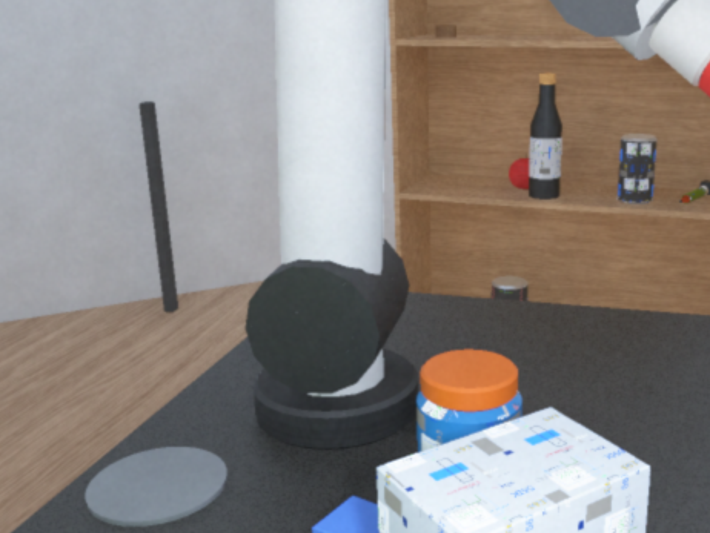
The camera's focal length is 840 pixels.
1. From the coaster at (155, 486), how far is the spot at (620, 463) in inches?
16.0 in
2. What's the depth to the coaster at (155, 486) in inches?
25.5 in
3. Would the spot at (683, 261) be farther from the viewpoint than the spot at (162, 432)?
Yes
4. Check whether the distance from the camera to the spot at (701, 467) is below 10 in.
No
